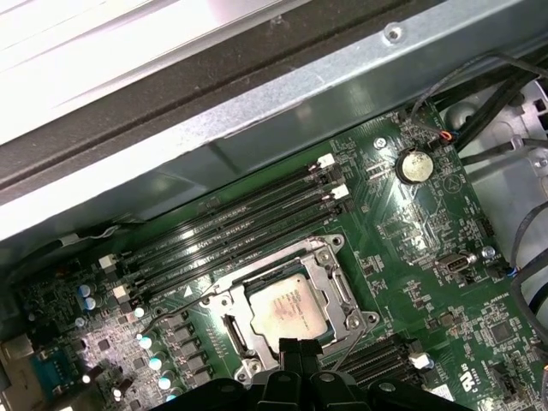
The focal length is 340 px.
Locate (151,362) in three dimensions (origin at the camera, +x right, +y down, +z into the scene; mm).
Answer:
(-78, 97, 214)

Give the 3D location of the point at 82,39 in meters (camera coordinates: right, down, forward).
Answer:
(-0.143, -0.127, 0.249)

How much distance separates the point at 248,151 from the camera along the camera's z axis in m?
0.16

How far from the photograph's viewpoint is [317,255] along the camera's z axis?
0.22 meters

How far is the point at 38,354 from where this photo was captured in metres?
0.22

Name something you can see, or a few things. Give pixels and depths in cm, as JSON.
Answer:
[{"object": "cpu cover", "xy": [329, 265], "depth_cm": 21.7}]

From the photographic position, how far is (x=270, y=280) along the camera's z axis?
21.8 centimetres

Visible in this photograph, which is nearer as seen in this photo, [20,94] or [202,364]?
[202,364]

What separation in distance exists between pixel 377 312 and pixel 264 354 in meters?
0.08

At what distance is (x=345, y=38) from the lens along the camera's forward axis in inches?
2.88

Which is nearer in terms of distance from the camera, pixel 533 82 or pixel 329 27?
pixel 329 27

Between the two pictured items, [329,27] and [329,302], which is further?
[329,302]

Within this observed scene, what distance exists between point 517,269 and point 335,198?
116 mm

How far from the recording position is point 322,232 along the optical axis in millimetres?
221

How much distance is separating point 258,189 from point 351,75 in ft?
0.49

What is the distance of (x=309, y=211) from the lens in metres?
0.22

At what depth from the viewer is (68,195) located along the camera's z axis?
2.94 inches

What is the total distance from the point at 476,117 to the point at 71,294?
0.975 ft
